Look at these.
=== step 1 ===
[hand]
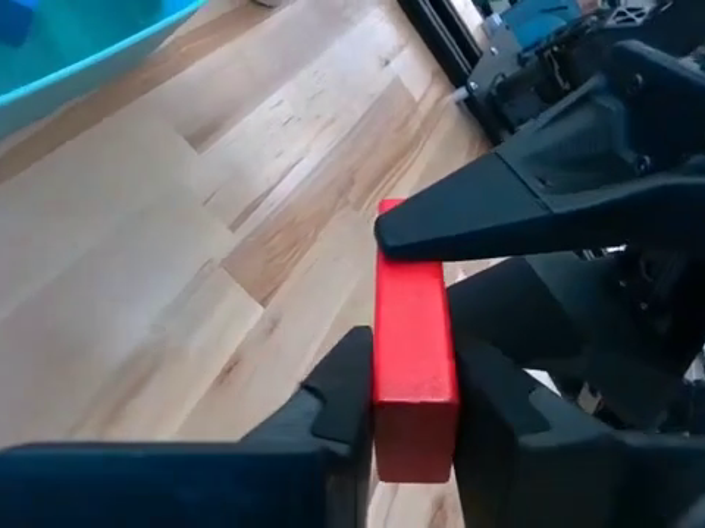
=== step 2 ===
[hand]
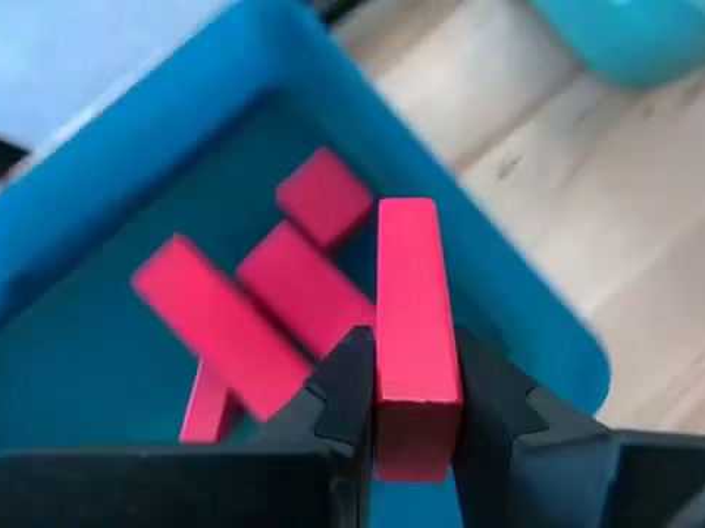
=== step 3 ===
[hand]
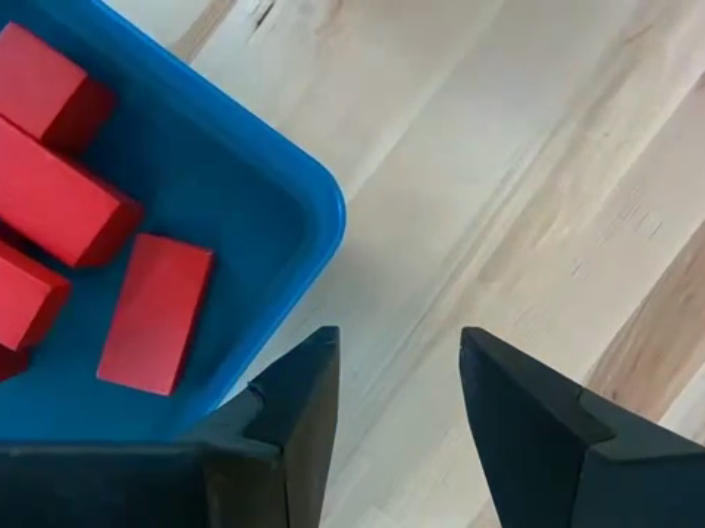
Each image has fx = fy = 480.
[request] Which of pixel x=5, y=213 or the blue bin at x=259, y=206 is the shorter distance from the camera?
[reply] Pixel x=5, y=213.
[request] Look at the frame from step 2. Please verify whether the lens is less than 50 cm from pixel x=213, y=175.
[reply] Yes.
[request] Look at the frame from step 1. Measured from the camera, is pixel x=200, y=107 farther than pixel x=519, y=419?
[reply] Yes.
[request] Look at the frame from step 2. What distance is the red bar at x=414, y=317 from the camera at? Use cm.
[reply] 8.9 cm.
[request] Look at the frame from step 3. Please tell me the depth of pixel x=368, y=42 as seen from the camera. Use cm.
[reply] 20.0 cm.
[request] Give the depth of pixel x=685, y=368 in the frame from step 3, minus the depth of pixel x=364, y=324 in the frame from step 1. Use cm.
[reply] -12.1 cm.
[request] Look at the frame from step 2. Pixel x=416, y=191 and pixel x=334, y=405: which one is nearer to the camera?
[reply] Pixel x=334, y=405.
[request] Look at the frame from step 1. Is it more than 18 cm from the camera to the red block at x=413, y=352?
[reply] No.
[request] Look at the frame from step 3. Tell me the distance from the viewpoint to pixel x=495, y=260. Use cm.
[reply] 20.7 cm.
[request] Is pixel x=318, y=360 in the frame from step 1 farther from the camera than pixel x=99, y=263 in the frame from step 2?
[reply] Yes.
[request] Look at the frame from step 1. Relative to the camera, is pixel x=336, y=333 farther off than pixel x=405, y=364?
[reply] Yes.
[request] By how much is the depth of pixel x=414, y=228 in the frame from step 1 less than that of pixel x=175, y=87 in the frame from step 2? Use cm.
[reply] 7.4 cm.
